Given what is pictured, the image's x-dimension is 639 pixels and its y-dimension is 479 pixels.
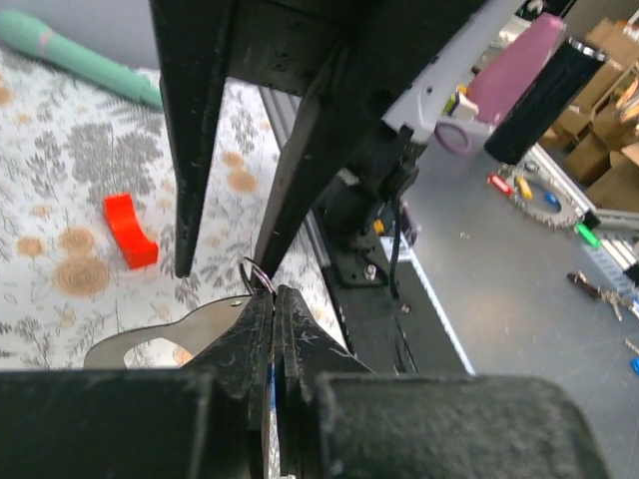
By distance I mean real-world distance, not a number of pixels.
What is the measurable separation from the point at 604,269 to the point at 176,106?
0.737 m

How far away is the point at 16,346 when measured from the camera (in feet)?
0.994

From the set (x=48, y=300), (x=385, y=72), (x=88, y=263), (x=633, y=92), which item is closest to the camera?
(x=385, y=72)

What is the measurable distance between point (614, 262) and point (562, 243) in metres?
0.093

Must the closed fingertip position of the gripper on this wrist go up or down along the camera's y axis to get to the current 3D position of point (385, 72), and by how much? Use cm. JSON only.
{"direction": "up", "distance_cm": 6.1}

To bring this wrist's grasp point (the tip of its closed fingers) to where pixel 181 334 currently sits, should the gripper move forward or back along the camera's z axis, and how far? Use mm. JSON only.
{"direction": "forward", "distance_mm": 205}

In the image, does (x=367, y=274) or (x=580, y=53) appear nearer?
(x=367, y=274)

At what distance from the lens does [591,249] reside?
27.72 inches

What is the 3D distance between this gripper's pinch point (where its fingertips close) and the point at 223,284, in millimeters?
274

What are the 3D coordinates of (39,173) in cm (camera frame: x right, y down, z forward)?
(-28.7, -6.8, 41.6)

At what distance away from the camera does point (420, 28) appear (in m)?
0.098

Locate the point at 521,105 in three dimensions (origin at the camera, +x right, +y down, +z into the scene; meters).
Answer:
(0.336, -0.224, 0.744)

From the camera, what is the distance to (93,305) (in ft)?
1.138

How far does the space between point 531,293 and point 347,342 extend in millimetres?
290

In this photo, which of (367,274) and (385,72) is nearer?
(385,72)

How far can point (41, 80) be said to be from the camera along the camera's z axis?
0.511 metres

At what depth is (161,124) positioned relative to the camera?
537mm

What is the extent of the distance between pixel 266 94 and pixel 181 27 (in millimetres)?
597

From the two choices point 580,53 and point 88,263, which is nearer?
point 88,263

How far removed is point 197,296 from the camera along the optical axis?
0.390m

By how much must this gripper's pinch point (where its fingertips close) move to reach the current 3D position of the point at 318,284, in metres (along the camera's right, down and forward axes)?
(0.012, 0.028, 0.306)

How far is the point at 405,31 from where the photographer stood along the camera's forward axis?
0.323 feet

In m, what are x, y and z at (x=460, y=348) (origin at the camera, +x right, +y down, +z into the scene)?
(0.148, 0.115, 0.462)

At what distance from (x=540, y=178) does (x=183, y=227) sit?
81.7 centimetres

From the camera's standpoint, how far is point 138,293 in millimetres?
369

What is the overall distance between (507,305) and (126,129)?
1.681 ft

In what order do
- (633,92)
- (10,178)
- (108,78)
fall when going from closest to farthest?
(10,178) < (108,78) < (633,92)
